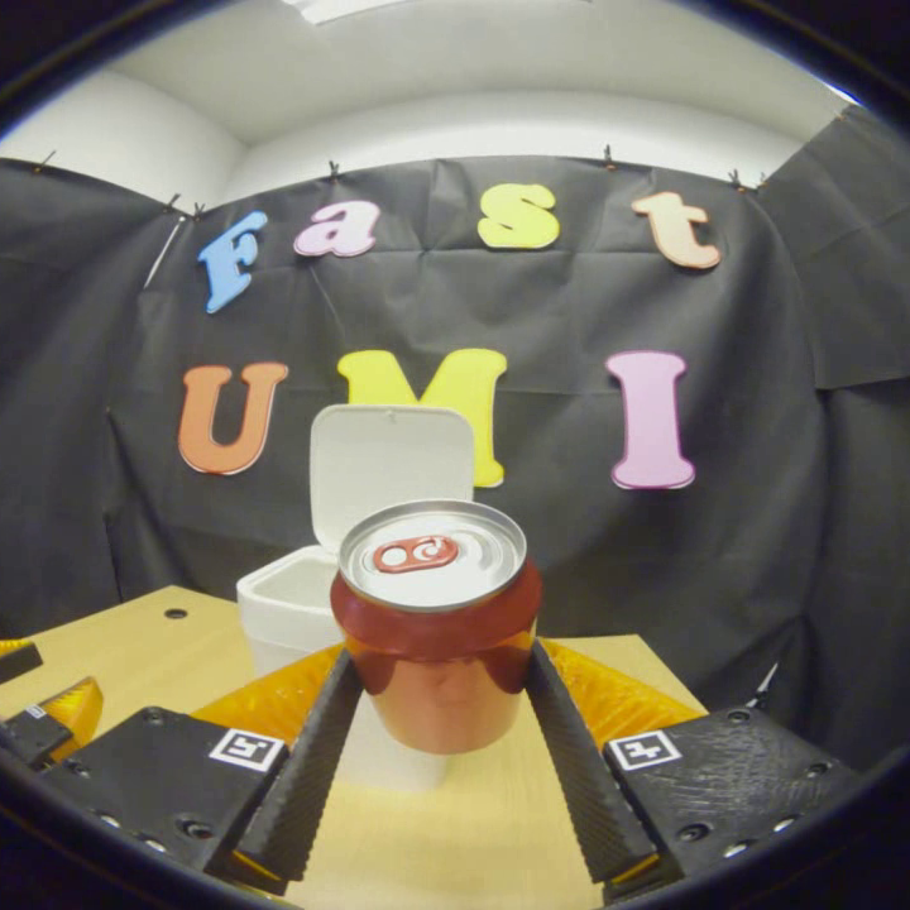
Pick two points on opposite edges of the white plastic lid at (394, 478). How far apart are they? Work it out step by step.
Actual size ≈ 18.6 cm
Edges: (310, 478), (473, 478)
Apparent size = 473 − 310 = 163 px
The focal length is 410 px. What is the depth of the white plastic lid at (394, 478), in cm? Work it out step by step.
Distance = focal length × actual size ÷ apparent size = 410 × 18.6 ÷ 163 = 46.8 cm
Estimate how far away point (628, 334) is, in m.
0.705
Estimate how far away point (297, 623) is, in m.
0.265
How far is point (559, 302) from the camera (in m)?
0.747
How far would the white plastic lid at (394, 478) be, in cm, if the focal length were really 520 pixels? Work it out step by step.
Distance = focal length × actual size ÷ apparent size = 520 × 18.6 ÷ 163 = 59.3 cm
